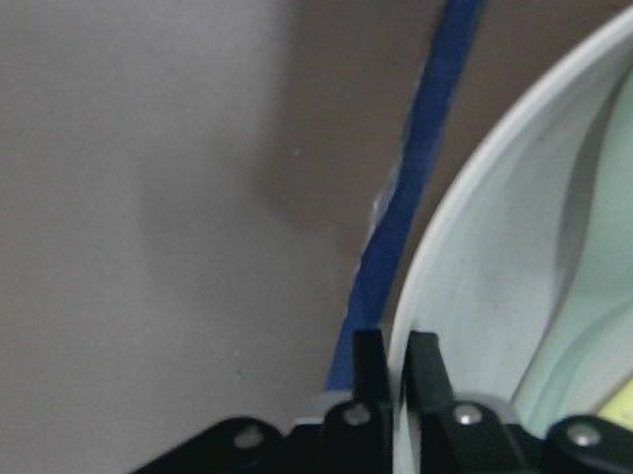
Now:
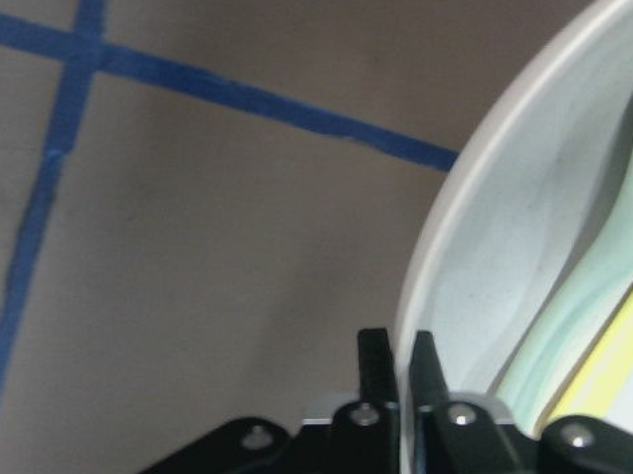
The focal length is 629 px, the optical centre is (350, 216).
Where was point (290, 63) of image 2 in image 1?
out of view
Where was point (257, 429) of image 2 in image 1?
on the gripper
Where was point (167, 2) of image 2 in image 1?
out of view
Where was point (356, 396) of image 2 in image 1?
on the gripper
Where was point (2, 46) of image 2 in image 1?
out of view
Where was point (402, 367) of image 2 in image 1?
moved
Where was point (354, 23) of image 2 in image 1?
out of view
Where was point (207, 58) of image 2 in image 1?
out of view
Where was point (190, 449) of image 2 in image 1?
on the gripper
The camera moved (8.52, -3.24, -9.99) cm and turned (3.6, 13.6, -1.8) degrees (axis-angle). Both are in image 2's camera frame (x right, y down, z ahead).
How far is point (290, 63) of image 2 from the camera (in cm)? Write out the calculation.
In image 1: out of view, so can't triangulate
Depth by eye: about 23.2 cm
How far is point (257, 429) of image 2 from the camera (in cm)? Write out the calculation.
In image 1: it moves with the camera, so can't triangulate
Depth by eye: about 10.9 cm
